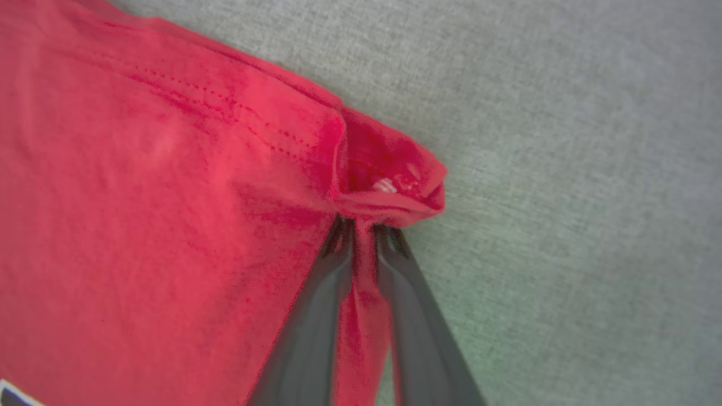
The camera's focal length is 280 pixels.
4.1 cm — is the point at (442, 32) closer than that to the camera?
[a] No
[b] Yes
a
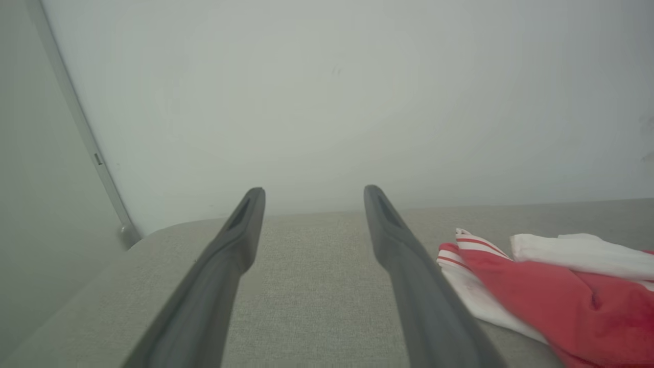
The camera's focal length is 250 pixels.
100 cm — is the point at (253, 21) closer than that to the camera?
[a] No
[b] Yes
b
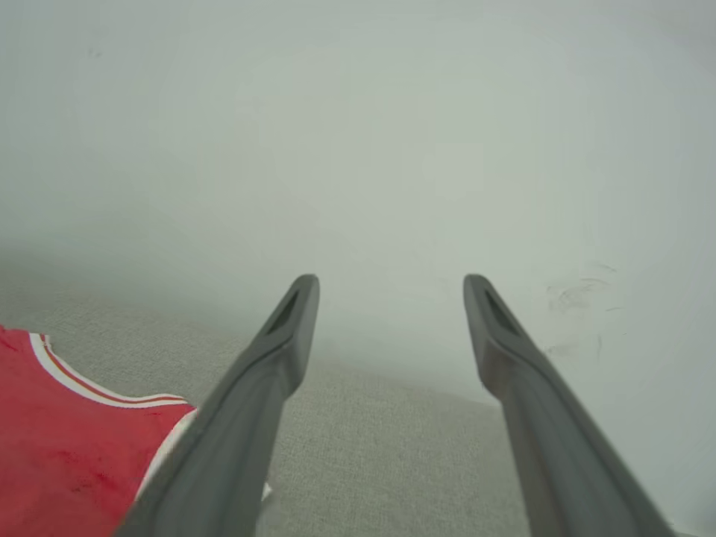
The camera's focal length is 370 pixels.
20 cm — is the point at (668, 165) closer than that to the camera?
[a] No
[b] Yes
a
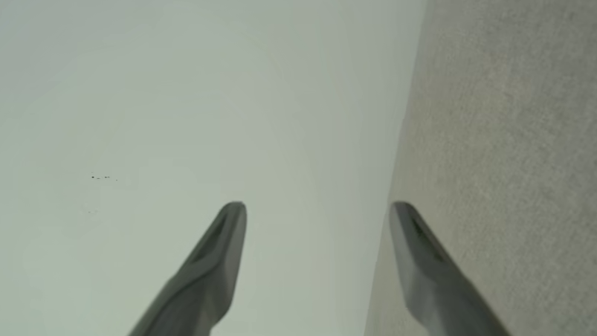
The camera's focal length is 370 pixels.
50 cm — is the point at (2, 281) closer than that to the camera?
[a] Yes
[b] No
b
